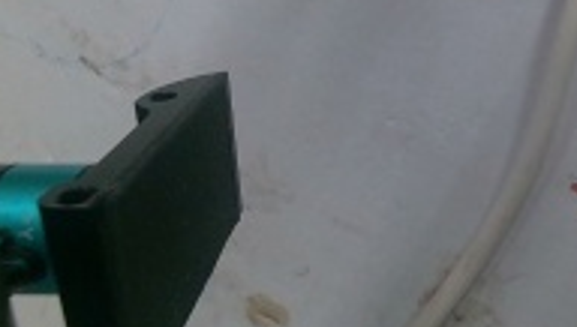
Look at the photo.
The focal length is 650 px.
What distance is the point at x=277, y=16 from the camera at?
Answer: Approximately 0.214 m.
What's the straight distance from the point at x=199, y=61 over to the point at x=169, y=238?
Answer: ~0.144 m
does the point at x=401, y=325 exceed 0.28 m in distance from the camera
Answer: no
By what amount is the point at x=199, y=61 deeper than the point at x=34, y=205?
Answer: 0.140 m.
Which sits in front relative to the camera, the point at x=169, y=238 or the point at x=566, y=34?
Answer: Closer: the point at x=169, y=238
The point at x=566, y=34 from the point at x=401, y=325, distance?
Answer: ~0.105 m
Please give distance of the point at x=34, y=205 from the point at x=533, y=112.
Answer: Around 0.144 m.
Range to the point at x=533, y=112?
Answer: Looks like 0.185 m.
